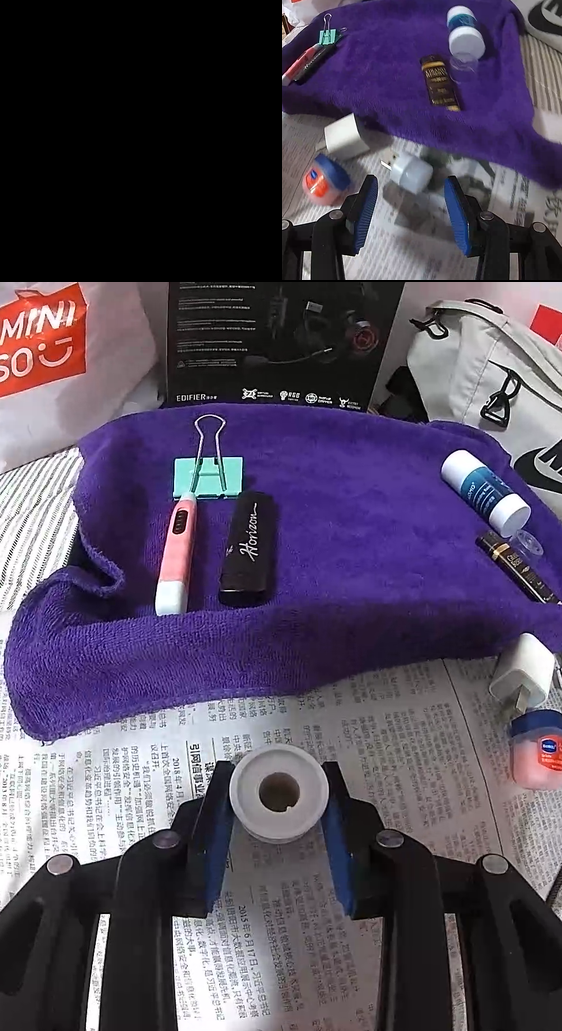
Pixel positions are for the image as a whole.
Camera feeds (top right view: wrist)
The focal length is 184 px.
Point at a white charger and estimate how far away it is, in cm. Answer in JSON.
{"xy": [342, 137], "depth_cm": 13.1}
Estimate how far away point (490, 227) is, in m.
0.066
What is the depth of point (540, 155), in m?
0.092
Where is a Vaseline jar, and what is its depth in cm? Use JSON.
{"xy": [325, 182], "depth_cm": 12.0}
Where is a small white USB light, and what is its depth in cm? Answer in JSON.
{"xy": [411, 173], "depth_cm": 11.5}
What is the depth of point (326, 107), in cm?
15.0
